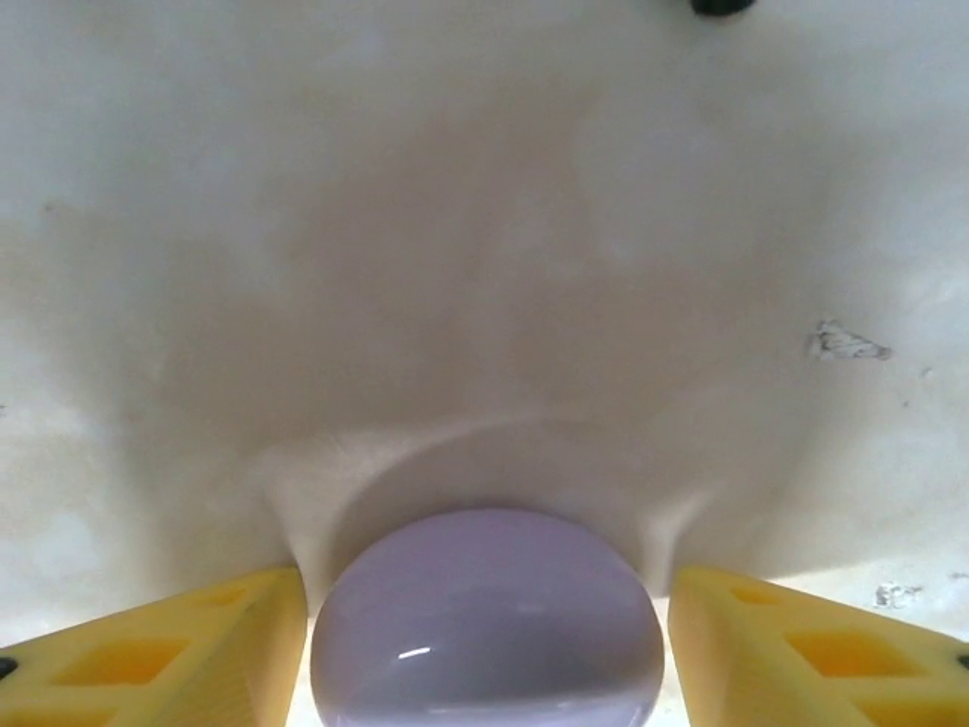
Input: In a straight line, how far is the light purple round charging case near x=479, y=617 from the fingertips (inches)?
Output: About 0.7 in.
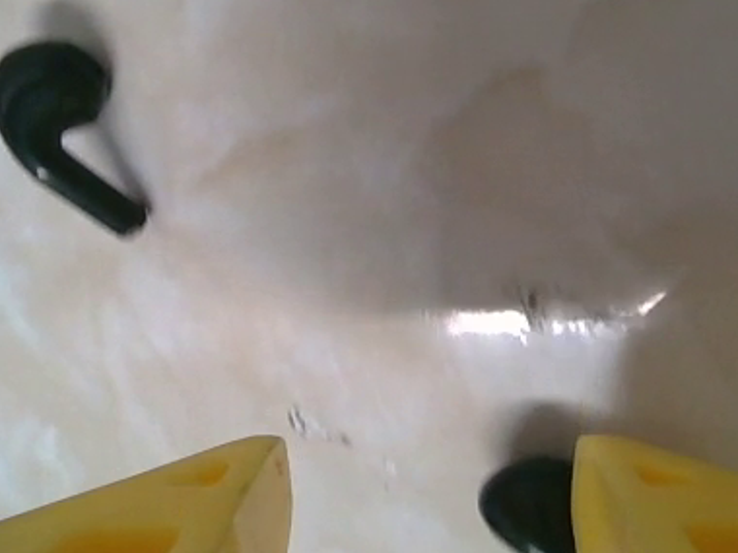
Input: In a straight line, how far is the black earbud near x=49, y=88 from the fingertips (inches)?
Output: About 3.0 in.
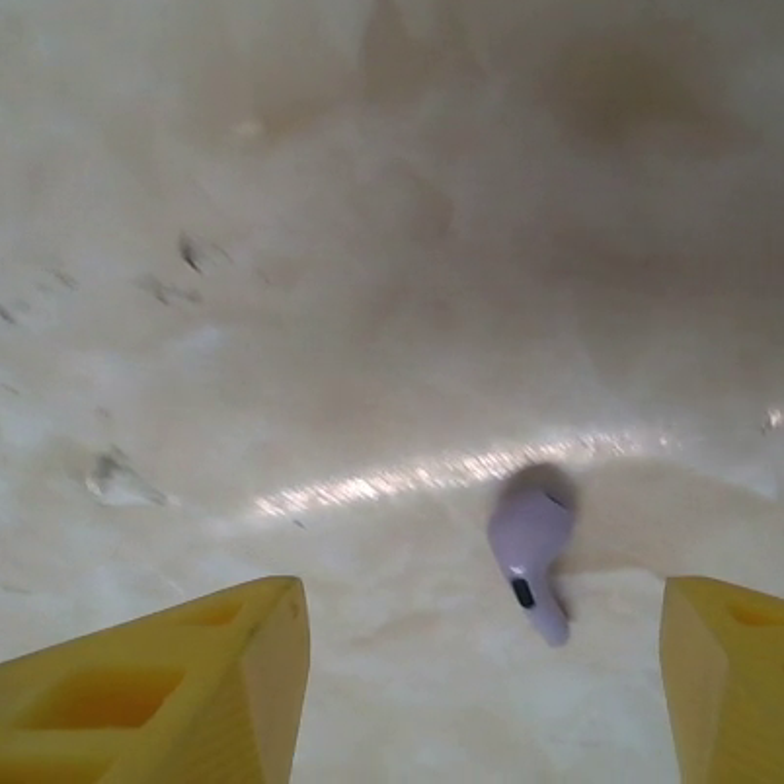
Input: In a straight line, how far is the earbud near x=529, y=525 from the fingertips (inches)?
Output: About 2.0 in.
